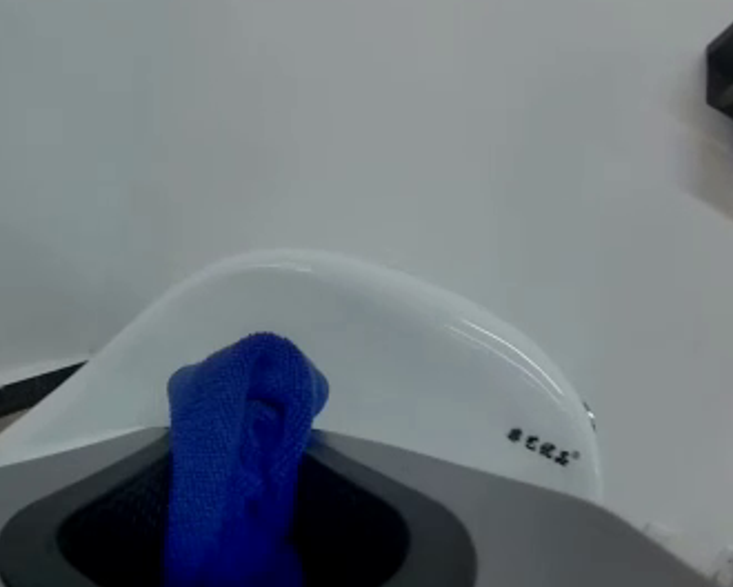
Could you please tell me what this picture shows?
A cloth sticks out from a dark opening in the grey housing at the bottom of the view, in front of a glossy white object with small dark markings and a pale background.
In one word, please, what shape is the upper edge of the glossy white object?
Curved
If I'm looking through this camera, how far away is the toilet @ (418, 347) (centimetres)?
24.4 cm
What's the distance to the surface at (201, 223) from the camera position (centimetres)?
54.6 cm
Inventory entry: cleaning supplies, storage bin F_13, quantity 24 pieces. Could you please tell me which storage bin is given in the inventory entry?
The storage bin is F_13.
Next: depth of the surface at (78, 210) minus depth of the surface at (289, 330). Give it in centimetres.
26.6 cm
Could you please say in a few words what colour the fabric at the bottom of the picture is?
It is deep blue.
